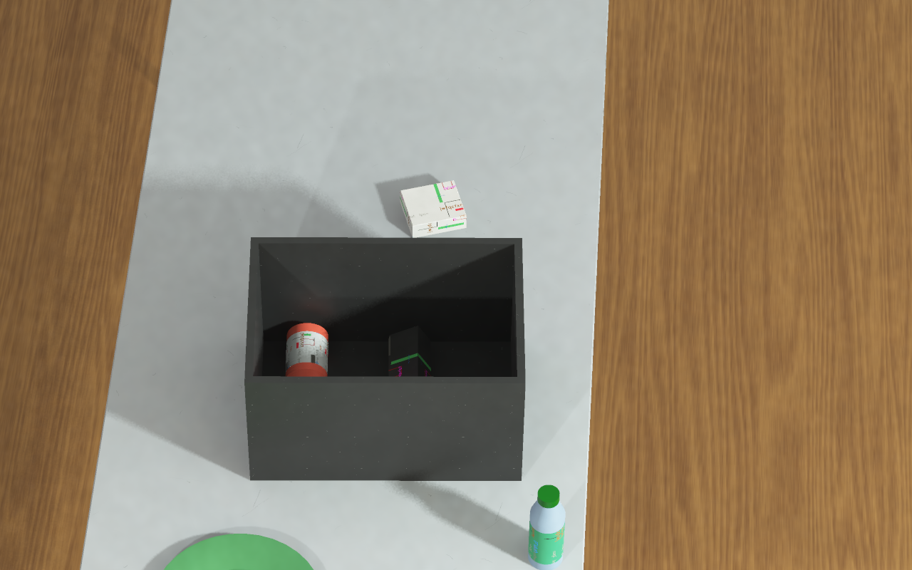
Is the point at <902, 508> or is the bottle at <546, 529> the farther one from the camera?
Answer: The point at <902, 508>
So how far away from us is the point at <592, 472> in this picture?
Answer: Approximately 5.80 m
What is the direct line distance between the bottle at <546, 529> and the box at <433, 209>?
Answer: Approximately 0.66 m
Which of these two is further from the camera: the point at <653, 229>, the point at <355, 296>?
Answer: The point at <653, 229>
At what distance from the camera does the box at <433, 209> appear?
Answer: Approximately 5.07 m
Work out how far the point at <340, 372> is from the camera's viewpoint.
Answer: Approximately 4.90 m
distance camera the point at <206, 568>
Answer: Approximately 4.67 m
